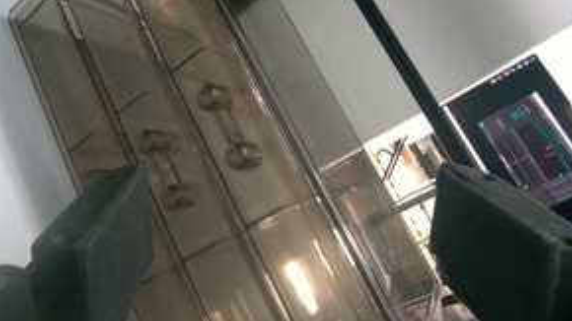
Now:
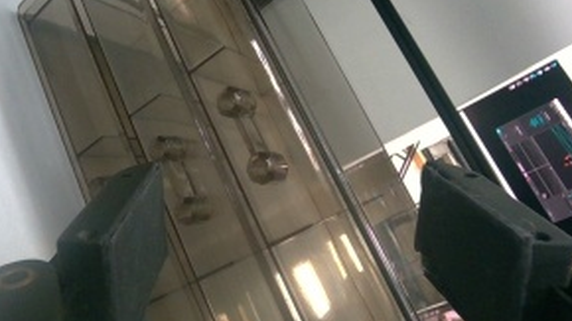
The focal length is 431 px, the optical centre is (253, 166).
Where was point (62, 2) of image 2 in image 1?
[51, 8]
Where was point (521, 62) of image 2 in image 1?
[502, 56]
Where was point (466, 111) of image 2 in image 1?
[449, 105]
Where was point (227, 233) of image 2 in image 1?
[209, 217]
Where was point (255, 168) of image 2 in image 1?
[232, 156]
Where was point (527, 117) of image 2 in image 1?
[508, 110]
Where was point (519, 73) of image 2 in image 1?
[500, 68]
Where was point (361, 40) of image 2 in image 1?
[346, 37]
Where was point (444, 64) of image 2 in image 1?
[427, 59]
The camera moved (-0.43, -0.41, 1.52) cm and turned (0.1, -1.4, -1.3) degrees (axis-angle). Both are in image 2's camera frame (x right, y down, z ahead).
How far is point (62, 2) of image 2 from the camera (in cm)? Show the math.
Match in image 1: (51, 8)
Lens distortion: small
Without the rotation = (51, 8) rotated by (-0.1, 1.4, 1.3) degrees = (67, 6)
Disparity in x = 67 - 62 = 5 px, too small to triangulate
Estimated depth ≈ 19.2 cm
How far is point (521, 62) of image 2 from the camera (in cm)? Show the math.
Match in image 1: (502, 56)
Lens distortion: small
Without the rotation = (502, 56) rotated by (-0.1, 1.4, 1.3) degrees = (519, 61)
Disparity in x = 519 - 521 = -2 px, too small to triangulate
Estimated depth ≈ 156.9 cm
